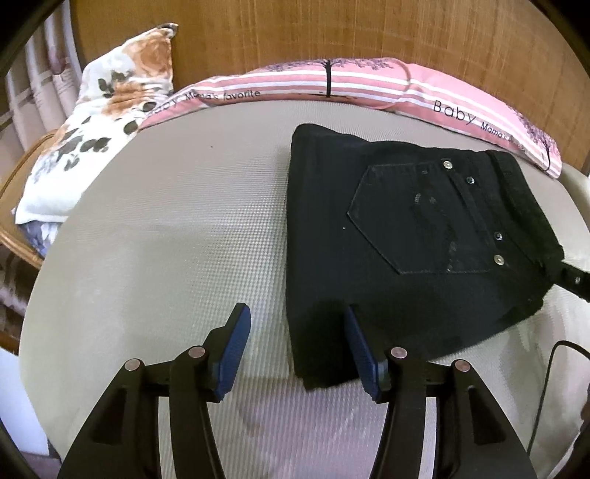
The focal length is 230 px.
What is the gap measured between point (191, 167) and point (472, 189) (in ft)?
1.061

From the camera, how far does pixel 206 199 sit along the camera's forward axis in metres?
0.222

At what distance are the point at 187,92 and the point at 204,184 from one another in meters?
0.285

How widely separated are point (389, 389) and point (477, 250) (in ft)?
0.486

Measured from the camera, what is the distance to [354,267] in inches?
5.82

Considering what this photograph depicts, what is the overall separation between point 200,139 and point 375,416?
0.387 m

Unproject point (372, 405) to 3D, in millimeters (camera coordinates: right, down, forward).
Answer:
(50, 102, 116)

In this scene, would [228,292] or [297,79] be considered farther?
[297,79]

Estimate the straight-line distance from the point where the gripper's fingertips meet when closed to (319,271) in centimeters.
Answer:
3.0

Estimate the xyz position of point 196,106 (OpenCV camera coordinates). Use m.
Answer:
(-0.201, -0.288, 0.359)

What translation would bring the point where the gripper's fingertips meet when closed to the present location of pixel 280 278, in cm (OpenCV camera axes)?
(-1.2, -1.3, 4.1)

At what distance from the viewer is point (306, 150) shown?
0.195m

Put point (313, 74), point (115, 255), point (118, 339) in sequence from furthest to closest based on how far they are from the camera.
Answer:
point (313, 74), point (115, 255), point (118, 339)

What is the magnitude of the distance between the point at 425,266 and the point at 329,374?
0.098 metres

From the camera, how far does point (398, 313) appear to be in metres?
0.130

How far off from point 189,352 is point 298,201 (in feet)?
0.432

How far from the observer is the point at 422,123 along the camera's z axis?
0.320 m

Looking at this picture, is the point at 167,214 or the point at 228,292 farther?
the point at 167,214

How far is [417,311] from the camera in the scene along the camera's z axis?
0.128 metres

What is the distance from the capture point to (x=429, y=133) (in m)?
0.300

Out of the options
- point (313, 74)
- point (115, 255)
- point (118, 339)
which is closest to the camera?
point (118, 339)

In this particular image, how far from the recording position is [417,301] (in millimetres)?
131

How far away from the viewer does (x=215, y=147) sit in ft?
0.913

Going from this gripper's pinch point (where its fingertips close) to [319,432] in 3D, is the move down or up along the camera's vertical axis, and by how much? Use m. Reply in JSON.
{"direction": "down", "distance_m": 0.081}

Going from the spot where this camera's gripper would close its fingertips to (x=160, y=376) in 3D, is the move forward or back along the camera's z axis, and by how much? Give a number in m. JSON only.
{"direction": "back", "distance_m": 0.065}

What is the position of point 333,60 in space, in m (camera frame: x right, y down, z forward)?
(0.069, -0.350, 0.309)
